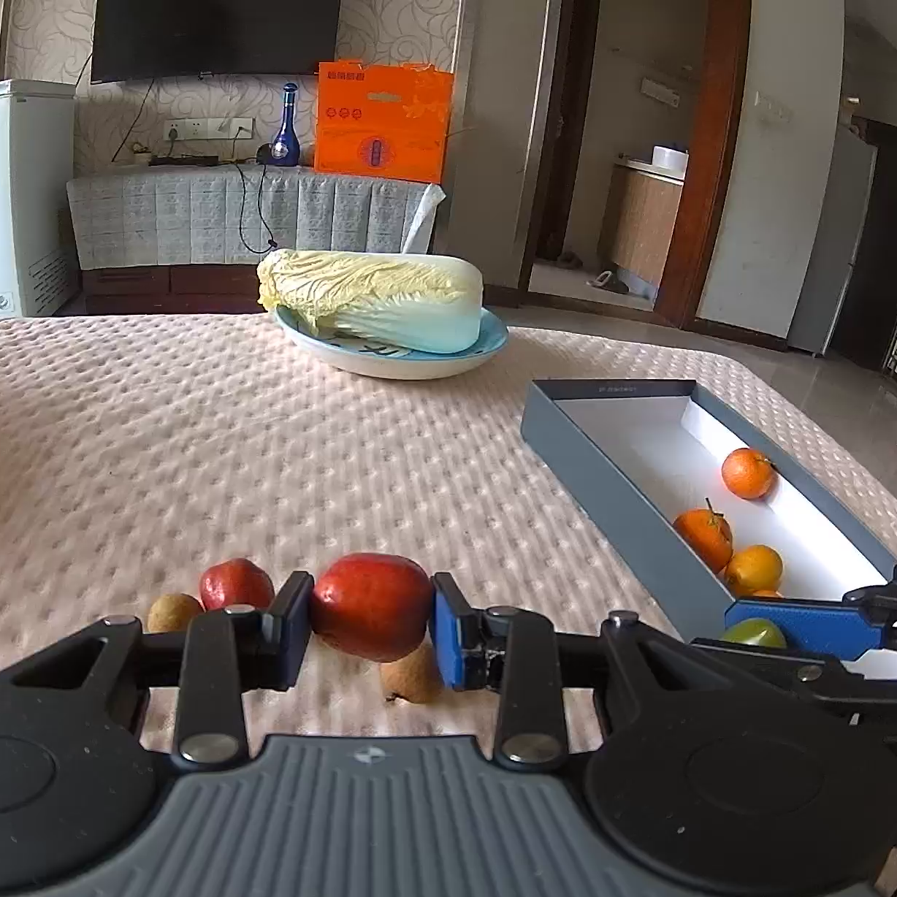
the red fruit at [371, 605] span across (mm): 31
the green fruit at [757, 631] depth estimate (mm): 134
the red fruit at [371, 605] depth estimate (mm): 133
